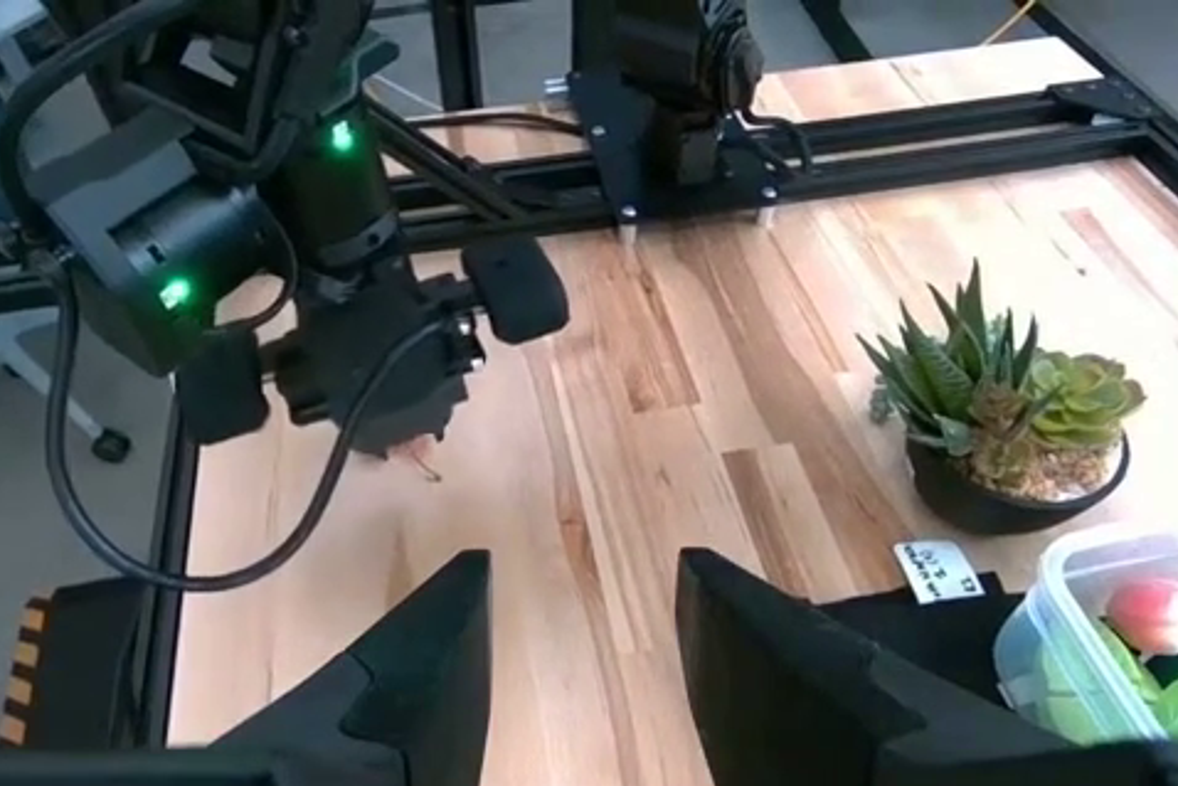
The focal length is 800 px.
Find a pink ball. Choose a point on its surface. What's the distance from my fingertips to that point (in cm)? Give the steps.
Where the fingertips would meet: pixel (596, 580), depth: about 10.9 cm
Pink ball: pixel (1152, 612), depth: about 34.5 cm
Ahead = object depth - fingertip depth = 34.5 - 10.9 = 23.6 cm
Right of the fingertips: about 26.5 cm
Down from the fingertips: about 5.5 cm
Total distance = sqrt(ahead^2 + right^2 + down^2) = sqrt(23.6^2 + 26.5^2 + 5.5^2) = 35.9 cm
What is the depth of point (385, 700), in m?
0.065
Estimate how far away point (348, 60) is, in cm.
25.6
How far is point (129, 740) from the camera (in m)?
0.389
